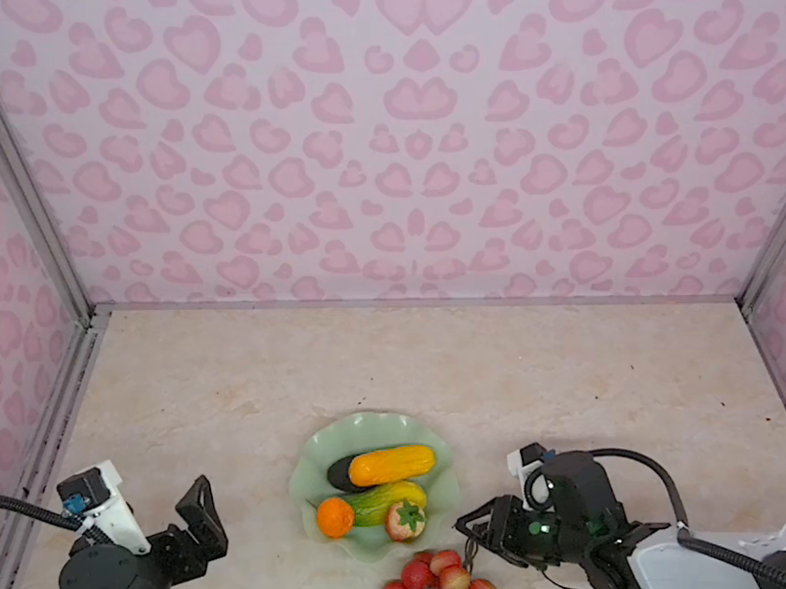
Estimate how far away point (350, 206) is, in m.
1.123
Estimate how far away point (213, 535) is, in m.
0.663
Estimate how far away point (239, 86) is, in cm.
97.0
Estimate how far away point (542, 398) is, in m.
1.107
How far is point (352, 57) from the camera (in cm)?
93.9
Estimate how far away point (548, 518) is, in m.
0.807
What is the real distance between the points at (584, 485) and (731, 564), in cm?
23.6
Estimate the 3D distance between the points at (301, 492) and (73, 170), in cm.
60.3
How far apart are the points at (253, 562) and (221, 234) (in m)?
0.537
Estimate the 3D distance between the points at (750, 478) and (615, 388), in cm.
22.9
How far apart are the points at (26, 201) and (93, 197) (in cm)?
9.7
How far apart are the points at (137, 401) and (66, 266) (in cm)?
27.7
